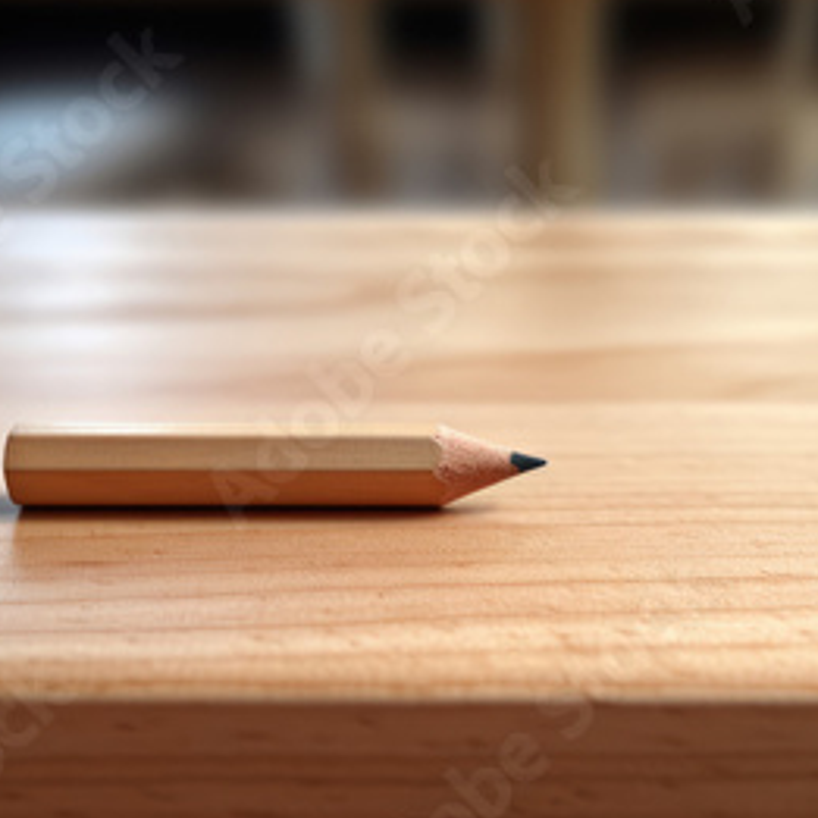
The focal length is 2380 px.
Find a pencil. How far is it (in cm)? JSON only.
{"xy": [252, 468], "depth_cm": 23.5}
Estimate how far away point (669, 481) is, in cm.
24.2
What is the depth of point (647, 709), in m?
0.218
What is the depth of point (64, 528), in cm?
23.5
